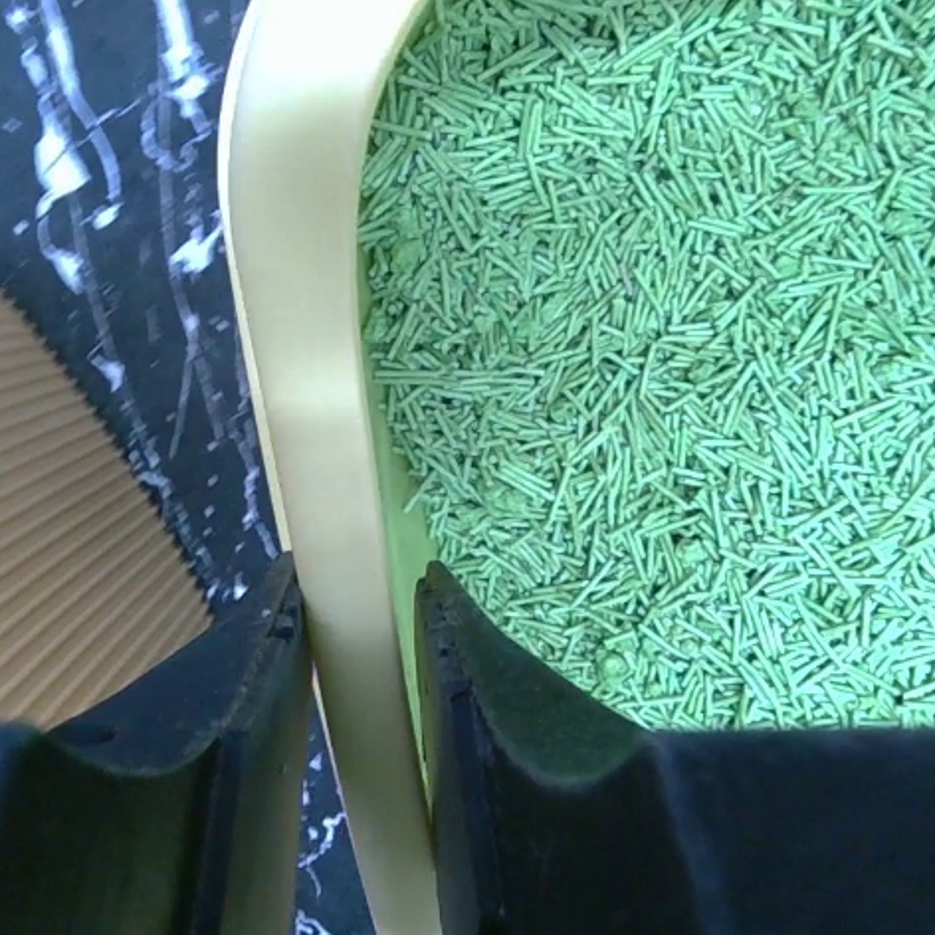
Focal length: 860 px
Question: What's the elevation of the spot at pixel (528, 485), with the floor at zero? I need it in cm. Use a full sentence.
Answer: Measured up from the floor, the spot at pixel (528, 485) is at 2.3 centimeters.

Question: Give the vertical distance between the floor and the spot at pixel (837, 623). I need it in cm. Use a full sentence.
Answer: Relative to the floor, the height of the spot at pixel (837, 623) is 2.0 centimeters.

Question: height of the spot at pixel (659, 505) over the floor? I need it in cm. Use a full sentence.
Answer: Relative to the floor, the height of the spot at pixel (659, 505) is 2.1 centimeters.

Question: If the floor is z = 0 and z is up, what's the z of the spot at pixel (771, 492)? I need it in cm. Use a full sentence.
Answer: Measured up from the floor, the spot at pixel (771, 492) is at 2.0 centimeters.

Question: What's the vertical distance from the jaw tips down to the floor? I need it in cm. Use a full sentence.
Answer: To bring its tips level with the floor, the hand must descend 10.9 centimeters.

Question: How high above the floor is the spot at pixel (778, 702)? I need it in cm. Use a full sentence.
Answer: The spot at pixel (778, 702) is 2.1 centimeters above the floor.

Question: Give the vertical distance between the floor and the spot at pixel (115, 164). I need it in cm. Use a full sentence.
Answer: Measured up from the floor, the spot at pixel (115, 164) is at 0.0 centimeters.

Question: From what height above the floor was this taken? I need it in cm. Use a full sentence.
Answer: The camera is 24.5 centimeters above the floor.

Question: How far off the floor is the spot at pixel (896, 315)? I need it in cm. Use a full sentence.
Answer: Measured up from the floor, the spot at pixel (896, 315) is at 2.0 centimeters.

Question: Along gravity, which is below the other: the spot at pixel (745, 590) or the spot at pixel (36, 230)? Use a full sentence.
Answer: The one that's lower is the spot at pixel (36, 230).

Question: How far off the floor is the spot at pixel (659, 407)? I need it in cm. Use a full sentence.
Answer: The spot at pixel (659, 407) is 2.2 centimeters above the floor.

